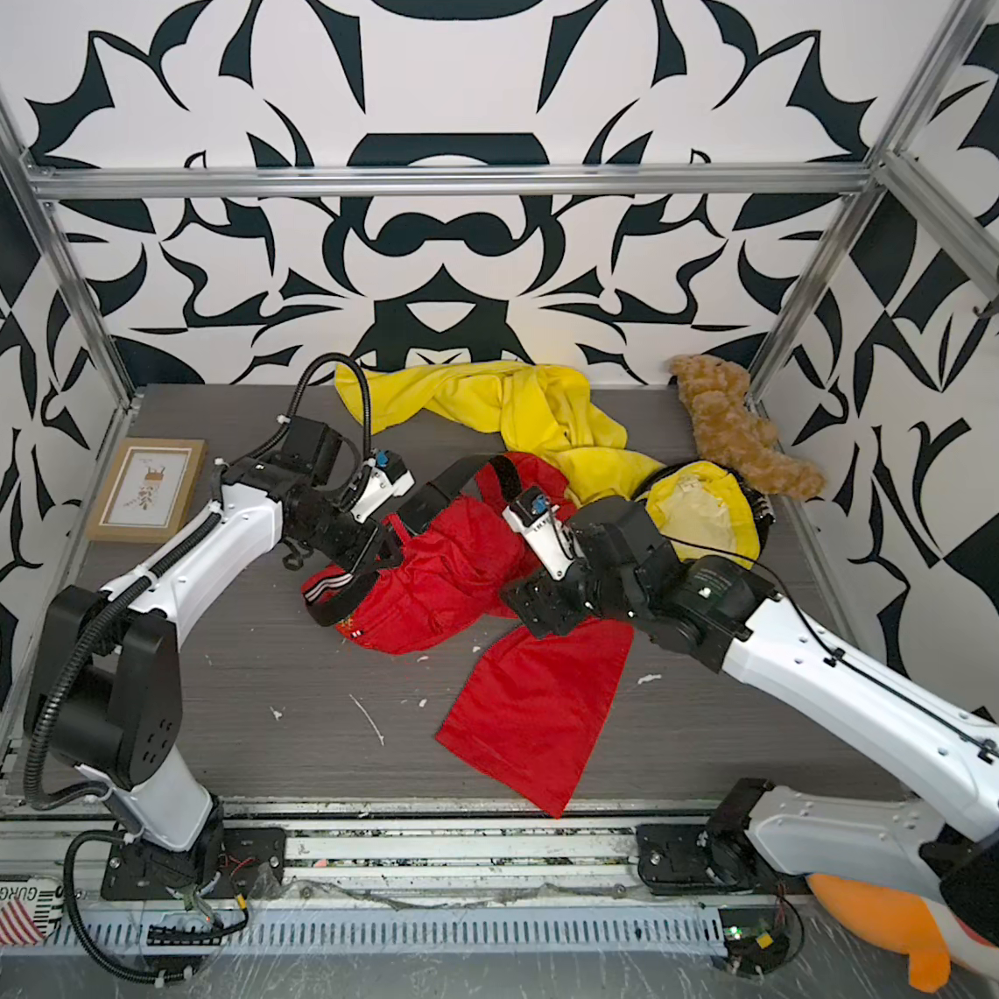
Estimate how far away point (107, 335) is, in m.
1.164
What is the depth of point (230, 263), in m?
1.065
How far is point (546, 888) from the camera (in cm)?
74.3
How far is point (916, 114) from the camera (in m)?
0.857
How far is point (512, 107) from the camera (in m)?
0.882
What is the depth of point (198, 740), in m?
0.854
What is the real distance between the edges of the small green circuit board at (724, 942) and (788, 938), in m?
0.069
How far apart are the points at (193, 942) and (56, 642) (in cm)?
48.8
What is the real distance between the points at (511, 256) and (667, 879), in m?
0.864
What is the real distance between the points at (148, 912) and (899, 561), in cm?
103.8
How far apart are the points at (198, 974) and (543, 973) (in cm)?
35.8
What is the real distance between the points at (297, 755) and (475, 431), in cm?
58.3
